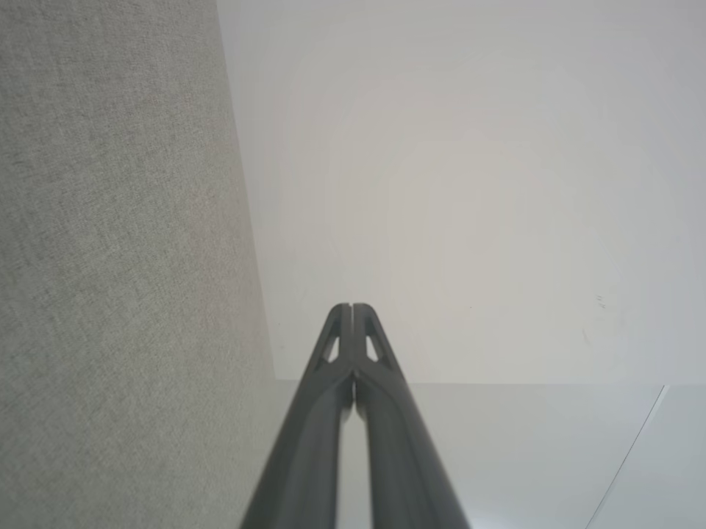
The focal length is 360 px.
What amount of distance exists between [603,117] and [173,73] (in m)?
0.539

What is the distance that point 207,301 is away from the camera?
28.9 centimetres

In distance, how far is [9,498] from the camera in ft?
0.447

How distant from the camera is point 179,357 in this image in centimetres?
24.8

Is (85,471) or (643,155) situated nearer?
(85,471)

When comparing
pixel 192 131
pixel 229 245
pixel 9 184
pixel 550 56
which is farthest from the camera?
pixel 550 56

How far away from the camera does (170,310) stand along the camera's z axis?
0.781 ft

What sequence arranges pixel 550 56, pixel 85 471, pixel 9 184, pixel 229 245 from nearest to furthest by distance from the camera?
1. pixel 9 184
2. pixel 85 471
3. pixel 229 245
4. pixel 550 56

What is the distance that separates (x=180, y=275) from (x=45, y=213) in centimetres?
10.5

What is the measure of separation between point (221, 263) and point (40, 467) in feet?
0.636

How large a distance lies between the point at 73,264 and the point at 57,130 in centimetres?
6.0

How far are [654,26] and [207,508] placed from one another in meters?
0.716

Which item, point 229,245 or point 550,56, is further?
point 550,56

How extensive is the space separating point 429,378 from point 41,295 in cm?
79.7

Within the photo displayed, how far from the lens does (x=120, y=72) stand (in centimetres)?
19.2

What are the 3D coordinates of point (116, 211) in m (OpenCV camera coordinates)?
(-0.124, -0.028, 0.189)

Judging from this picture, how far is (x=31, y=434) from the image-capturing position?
14.4cm

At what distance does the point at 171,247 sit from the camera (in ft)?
0.783

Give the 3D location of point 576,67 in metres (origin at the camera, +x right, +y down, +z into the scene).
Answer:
(0.295, -0.261, 0.459)

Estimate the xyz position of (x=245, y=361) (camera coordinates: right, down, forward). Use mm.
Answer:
(-114, 104, 392)

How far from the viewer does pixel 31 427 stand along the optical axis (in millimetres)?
144

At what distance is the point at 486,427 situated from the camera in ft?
2.910

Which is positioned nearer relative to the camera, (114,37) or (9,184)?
(9,184)
